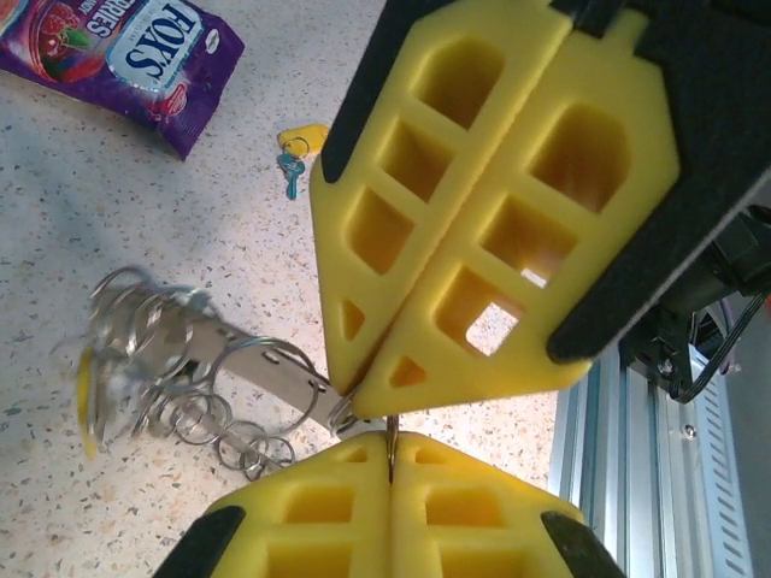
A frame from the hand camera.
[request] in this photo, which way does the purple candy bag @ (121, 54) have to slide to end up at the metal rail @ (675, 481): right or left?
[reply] Right
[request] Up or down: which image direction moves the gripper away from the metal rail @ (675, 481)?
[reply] Up
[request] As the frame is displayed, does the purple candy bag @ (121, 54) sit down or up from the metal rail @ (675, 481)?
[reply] Up
